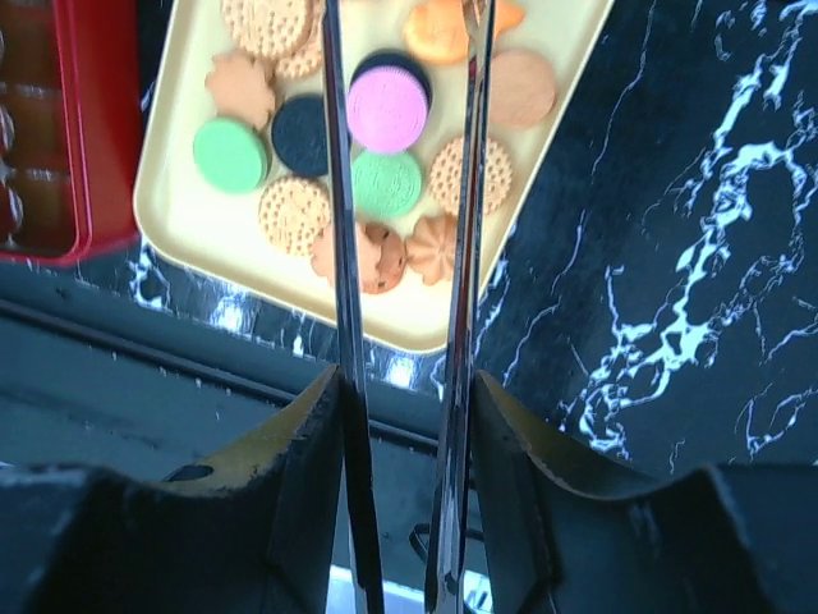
### Which side is the thin shiny metal strip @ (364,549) on compared to the yellow tray @ (206,230) in the image, right or left?
Right.

### As seen in the frame, should the yellow tray @ (206,230) be carried up or down to reach the orange flower-shaped cookie @ (237,82)?
Up.

### Looking through the camera, how would the thin shiny metal strip @ (364,549) have to move, left/right, up/down and forward/back, to end up at the orange flower-shaped cookie @ (237,82)? Roughly is fine.
9 centimeters to the left / 19 centimeters up / 15 centimeters forward.

### In the camera's frame, what displacement brings the black cookie @ (299,122) to where the thin shiny metal strip @ (364,549) is? Give left/right, up/down and forward/back. Roughly is fine.
5 centimeters to the right / 17 centimeters down / 16 centimeters back.

